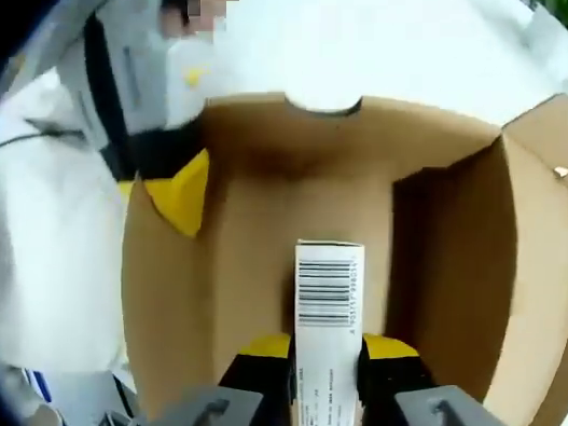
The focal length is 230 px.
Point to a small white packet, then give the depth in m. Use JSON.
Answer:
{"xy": [328, 343], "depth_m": 0.082}

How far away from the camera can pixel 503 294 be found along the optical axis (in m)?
0.05

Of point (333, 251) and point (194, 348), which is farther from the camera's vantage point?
point (194, 348)

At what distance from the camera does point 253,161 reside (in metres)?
0.14

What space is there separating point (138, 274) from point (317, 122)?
101 mm

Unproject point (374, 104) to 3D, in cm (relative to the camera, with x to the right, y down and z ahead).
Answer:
(3.1, -4.0, 7.0)

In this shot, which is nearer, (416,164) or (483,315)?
(483,315)

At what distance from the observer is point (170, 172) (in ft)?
0.27

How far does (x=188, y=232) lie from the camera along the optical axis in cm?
11.5

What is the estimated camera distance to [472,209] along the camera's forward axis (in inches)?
3.14

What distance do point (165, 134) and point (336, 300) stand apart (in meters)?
0.09

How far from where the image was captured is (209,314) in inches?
5.81

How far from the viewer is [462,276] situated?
0.267 feet

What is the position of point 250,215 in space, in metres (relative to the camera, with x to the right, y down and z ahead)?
(-0.024, 0.001, 0.162)

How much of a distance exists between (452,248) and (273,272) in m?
0.11

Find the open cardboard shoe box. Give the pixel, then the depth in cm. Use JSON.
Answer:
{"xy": [465, 273], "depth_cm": 8.0}

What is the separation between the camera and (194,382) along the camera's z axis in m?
0.12

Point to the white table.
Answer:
[388, 45]

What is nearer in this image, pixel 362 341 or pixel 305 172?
pixel 362 341
